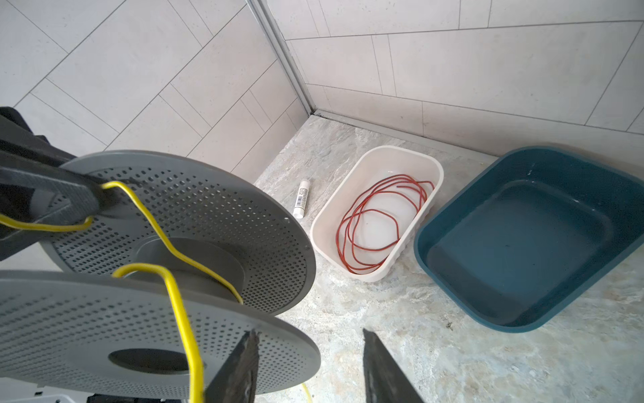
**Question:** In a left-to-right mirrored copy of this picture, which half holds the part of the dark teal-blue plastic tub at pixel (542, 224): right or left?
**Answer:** left

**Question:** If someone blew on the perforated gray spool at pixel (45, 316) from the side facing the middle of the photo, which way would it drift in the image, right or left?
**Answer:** left

